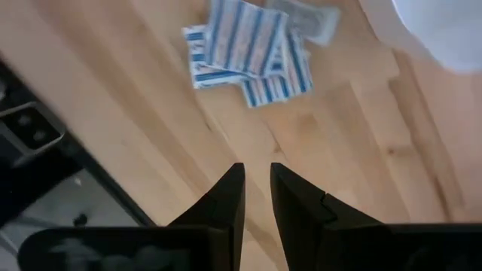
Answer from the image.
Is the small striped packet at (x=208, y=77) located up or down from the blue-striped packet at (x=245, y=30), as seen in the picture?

down

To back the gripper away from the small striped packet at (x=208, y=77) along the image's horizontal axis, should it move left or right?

right

